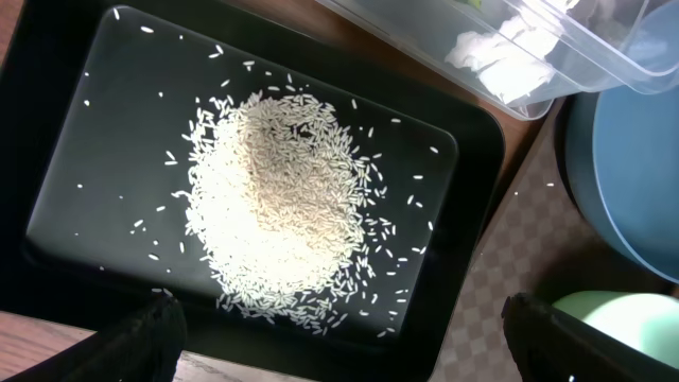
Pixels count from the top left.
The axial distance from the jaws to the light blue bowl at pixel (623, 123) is twenty centimetres.
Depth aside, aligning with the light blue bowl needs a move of twenty-three centimetres to the right and zero centimetres up.
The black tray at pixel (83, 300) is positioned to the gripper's left.
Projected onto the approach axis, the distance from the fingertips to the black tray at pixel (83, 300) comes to eight centimetres.
